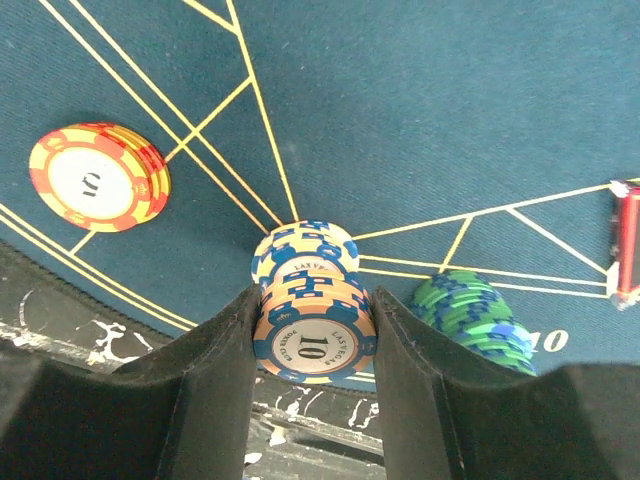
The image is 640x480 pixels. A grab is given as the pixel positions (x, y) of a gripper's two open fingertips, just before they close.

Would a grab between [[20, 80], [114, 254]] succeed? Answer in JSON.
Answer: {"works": true}

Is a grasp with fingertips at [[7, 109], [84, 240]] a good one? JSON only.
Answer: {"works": false, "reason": "slips"}

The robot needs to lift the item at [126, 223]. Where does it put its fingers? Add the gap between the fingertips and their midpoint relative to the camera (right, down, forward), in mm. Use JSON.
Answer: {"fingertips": [[77, 61], [128, 259]], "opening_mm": 78, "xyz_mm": [-79, -25, 143]}

